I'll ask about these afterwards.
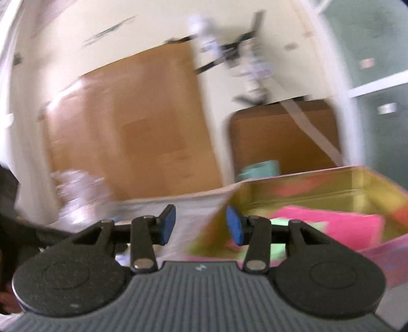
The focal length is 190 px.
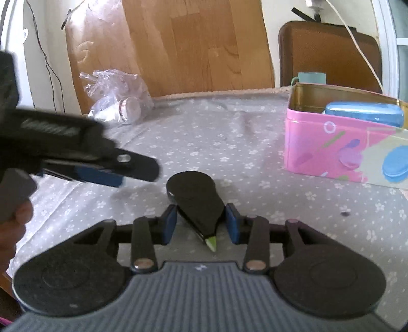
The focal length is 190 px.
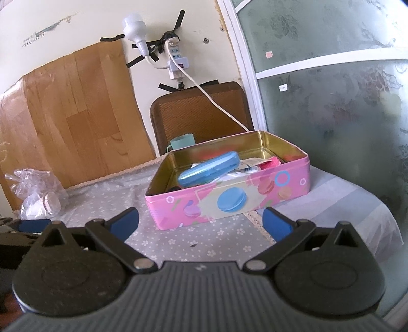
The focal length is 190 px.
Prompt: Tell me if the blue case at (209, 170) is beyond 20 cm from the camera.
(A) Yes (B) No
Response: A

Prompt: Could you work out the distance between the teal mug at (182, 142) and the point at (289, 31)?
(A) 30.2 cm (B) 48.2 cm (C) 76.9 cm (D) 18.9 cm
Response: B

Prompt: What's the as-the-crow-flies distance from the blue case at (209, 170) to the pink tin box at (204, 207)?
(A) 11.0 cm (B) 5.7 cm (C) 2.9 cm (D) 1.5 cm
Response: A

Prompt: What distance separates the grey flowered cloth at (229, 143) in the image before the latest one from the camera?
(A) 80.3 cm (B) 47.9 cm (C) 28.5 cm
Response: C

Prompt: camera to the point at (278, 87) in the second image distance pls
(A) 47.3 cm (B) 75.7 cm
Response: A

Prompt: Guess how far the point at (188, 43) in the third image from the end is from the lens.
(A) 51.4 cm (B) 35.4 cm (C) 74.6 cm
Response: A

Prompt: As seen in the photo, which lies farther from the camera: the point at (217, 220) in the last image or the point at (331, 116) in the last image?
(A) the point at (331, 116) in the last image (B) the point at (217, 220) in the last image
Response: A

